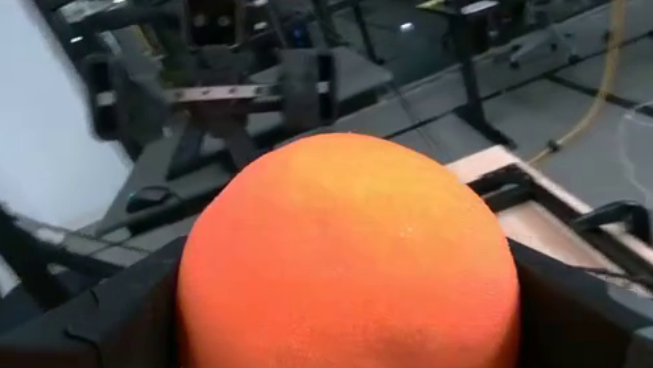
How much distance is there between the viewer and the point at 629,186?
187.9cm

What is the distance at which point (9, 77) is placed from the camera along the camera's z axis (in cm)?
270.8

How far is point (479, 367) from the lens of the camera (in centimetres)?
7.6

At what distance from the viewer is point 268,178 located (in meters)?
0.08

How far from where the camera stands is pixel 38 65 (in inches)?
113.67

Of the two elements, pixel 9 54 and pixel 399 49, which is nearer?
pixel 9 54

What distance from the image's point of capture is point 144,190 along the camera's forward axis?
99.6cm

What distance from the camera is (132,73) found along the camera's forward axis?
0.29 m

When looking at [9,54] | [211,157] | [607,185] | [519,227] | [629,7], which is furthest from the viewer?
[629,7]

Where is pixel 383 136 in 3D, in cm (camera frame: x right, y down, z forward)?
(39.6, -33.7, 306.9)

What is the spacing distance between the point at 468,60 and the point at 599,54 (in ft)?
3.84

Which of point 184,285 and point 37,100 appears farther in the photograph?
point 37,100

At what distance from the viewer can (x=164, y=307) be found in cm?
8.3

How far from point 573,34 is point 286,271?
12.942ft

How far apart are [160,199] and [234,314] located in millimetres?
970

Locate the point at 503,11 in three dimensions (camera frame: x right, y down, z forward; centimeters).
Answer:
(84.0, -82.6, 208.1)

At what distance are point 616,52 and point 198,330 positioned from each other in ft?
11.81

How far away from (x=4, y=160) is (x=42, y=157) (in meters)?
0.24

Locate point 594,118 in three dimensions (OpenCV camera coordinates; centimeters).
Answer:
(144.4, -35.8, 239.9)

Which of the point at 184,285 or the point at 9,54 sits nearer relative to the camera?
the point at 184,285

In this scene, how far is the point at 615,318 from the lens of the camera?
68 mm

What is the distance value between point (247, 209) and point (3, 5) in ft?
11.89

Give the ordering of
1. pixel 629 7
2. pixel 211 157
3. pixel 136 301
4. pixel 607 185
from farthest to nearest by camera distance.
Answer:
pixel 629 7, pixel 607 185, pixel 211 157, pixel 136 301
